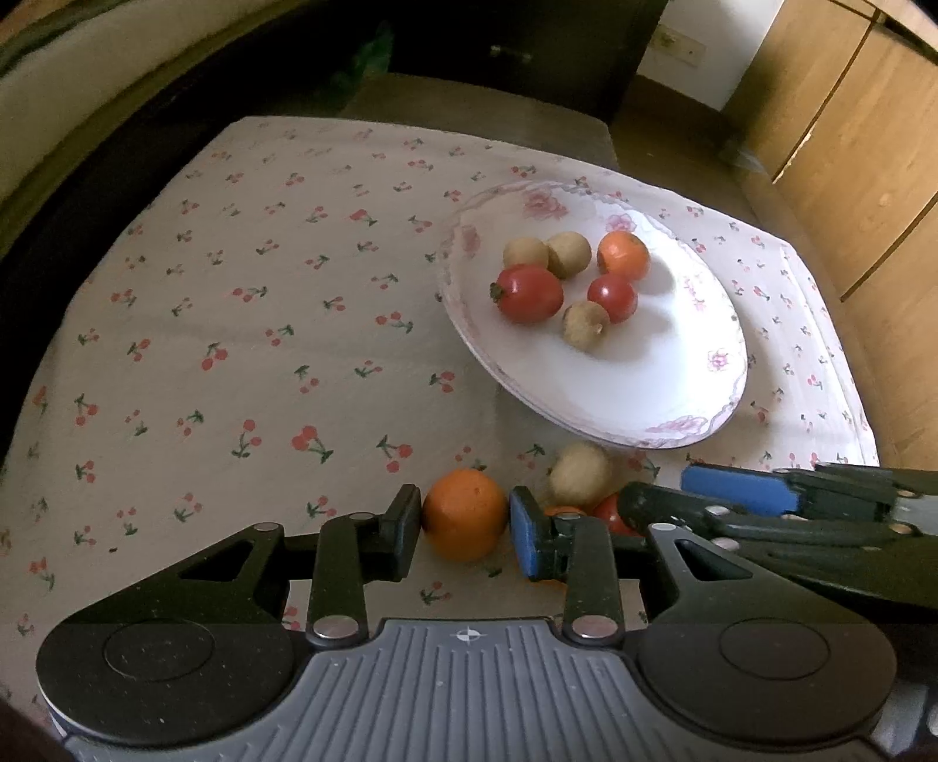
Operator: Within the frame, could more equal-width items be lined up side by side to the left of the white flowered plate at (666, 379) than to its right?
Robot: yes
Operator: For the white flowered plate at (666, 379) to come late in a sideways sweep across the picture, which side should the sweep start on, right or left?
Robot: left
